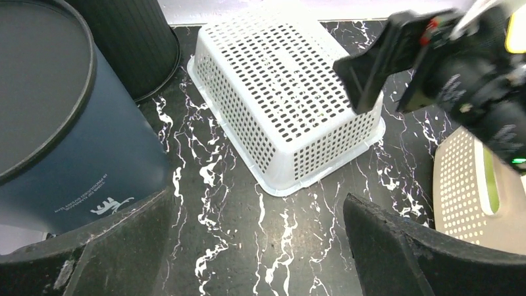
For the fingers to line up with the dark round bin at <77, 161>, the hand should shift 17.9 centimetres left.
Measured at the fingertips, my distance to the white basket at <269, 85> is 32.3 centimetres.
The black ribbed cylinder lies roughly 41.6 centimetres from the fingertips.
